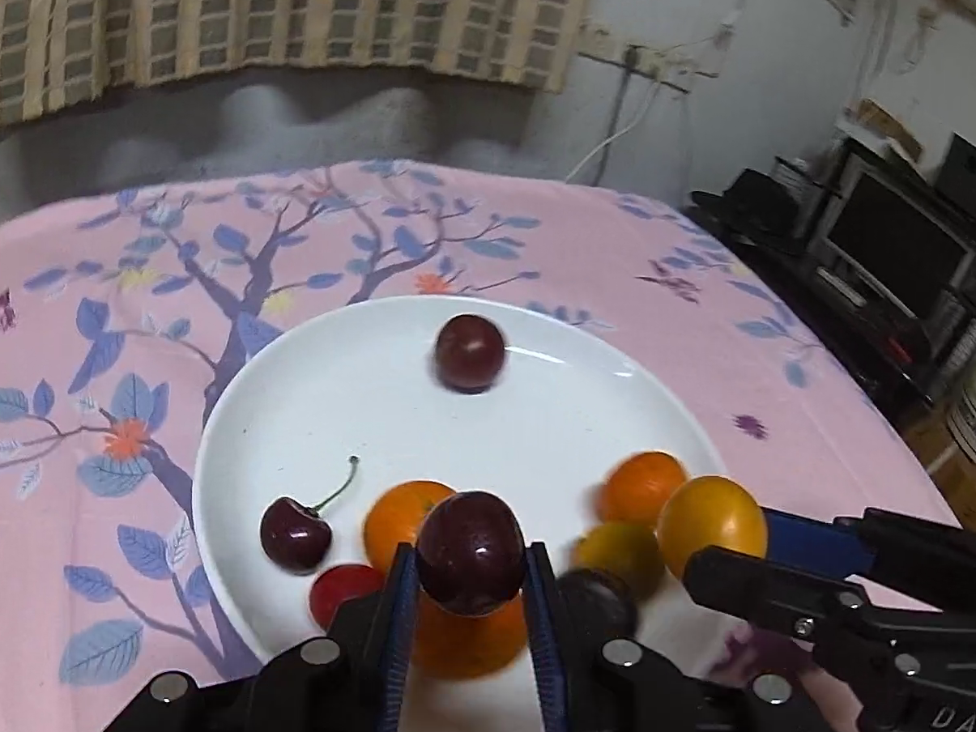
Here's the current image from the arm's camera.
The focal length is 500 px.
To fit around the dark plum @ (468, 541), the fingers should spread 25 millimeters.
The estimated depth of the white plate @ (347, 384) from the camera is 257 millimeters.
